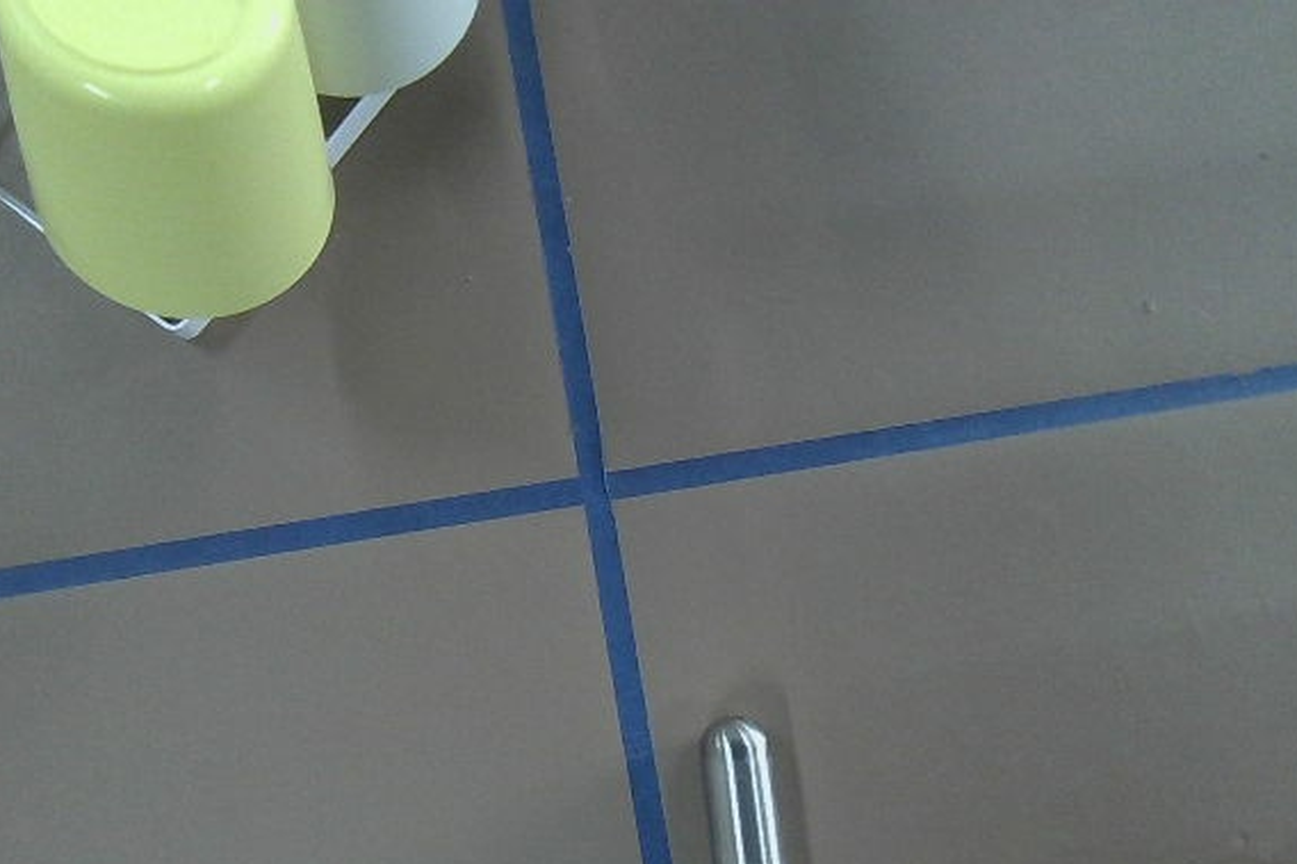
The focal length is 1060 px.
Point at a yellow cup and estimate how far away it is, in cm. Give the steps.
Position in the image: (167, 119)
Opposite edges: (27, 173), (318, 118)
Size in the image = sqrt((318 - 27)^2 + (173 - 118)^2) = 296 px
Actual size ≈ 6.8 cm
Distance from the camera = focal length * actual size / size in the image = 1060 * 6.8 / 296 = 24.4 cm
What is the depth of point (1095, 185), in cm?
37.5
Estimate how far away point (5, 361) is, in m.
0.352
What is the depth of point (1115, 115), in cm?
37.6
